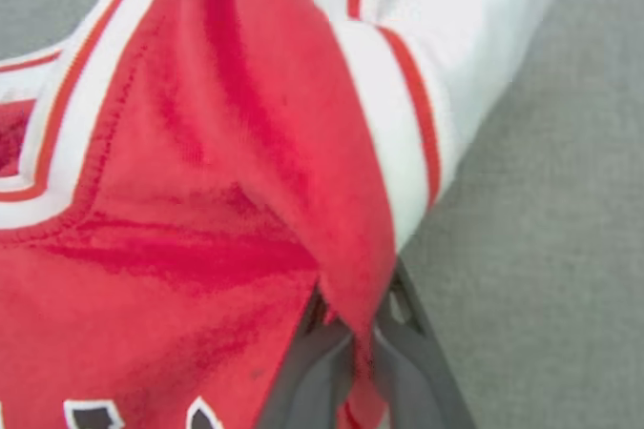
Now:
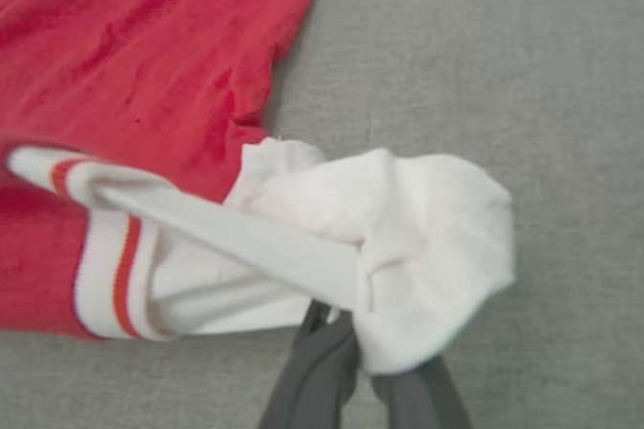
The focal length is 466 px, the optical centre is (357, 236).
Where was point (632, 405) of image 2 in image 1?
out of view
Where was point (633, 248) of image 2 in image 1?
out of view
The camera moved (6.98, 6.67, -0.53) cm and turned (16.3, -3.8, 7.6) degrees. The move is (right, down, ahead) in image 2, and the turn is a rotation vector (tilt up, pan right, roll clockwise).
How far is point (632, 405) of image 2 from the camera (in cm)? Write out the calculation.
In image 1: out of view, so can't triangulate
Depth by eye ≈ 12.6 cm
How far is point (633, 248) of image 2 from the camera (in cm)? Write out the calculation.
In image 1: out of view, so can't triangulate
Depth by eye ≈ 14.8 cm
